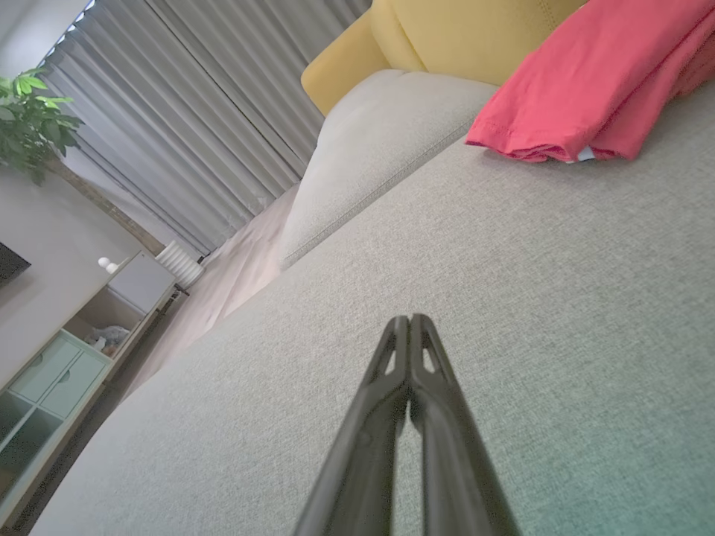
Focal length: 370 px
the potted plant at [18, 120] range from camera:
2803 millimeters.
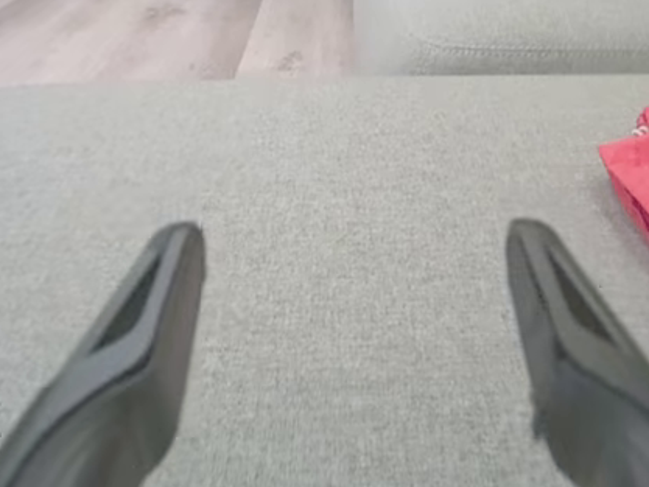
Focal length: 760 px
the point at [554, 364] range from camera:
84 millimeters.
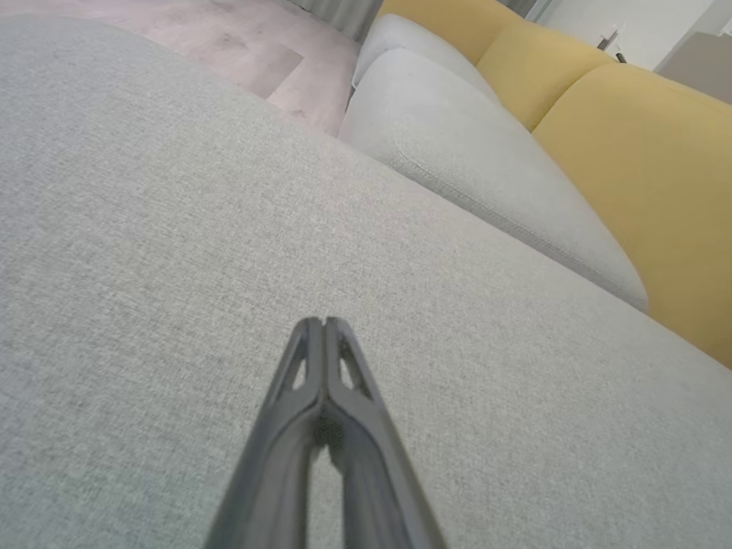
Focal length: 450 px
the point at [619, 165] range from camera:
1148 millimeters.
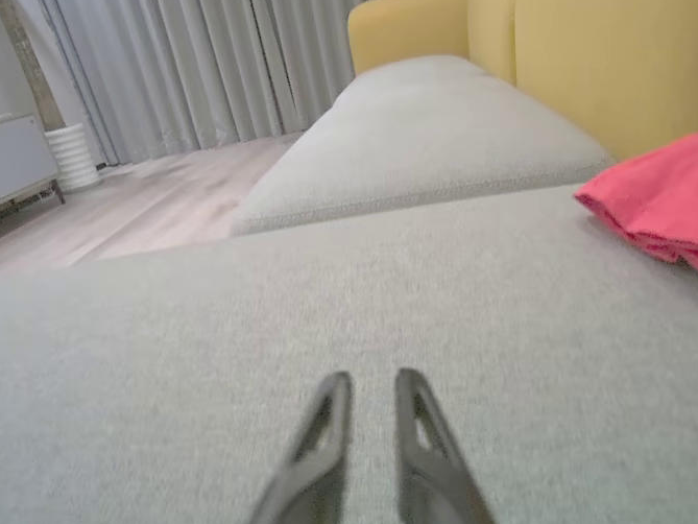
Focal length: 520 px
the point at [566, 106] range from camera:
1060 millimeters.
